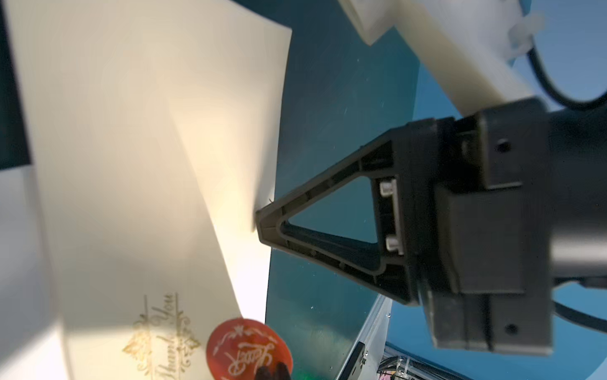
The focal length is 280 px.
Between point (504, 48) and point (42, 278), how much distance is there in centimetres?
16.3

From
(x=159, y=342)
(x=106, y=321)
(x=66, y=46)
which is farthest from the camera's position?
(x=159, y=342)

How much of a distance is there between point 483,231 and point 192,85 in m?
0.10

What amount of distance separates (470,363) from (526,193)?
0.72 metres

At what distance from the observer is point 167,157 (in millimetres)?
98

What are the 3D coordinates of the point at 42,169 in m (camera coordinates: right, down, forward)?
(-0.069, -0.005, 0.067)

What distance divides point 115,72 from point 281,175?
0.327 ft

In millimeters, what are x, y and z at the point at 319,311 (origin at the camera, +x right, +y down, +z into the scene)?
(14, 111, 269)

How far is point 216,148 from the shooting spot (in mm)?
117

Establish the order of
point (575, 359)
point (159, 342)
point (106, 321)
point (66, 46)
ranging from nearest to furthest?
point (66, 46)
point (106, 321)
point (159, 342)
point (575, 359)

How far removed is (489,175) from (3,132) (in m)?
0.13

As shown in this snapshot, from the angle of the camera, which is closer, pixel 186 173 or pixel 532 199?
pixel 532 199

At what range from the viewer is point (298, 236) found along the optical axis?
141 millimetres

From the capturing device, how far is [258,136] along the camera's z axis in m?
0.14

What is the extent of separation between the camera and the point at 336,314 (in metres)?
0.32

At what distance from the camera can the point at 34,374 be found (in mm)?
72

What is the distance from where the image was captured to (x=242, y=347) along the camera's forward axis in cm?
9.7

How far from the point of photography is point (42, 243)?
6.9 cm

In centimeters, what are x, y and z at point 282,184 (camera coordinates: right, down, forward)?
(-1.4, -0.2, 16.9)

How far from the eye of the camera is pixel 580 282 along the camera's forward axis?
3.96 inches

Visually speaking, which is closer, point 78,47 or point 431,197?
point 78,47

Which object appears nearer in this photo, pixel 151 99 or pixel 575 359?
pixel 151 99
